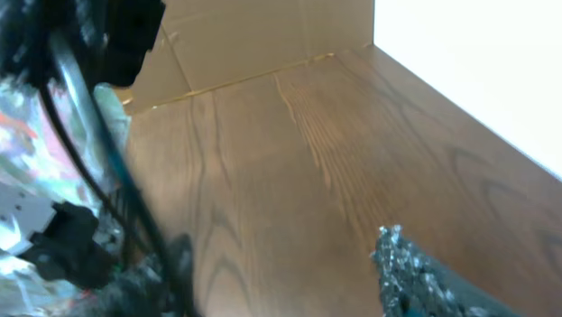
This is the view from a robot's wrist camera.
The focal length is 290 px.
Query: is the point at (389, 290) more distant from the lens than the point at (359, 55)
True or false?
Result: False
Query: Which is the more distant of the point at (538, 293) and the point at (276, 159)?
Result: point at (276, 159)
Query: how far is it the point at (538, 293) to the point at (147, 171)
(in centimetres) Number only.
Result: 73.7
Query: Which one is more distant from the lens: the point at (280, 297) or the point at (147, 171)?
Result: point at (147, 171)
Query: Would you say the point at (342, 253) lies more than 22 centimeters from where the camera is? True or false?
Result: True
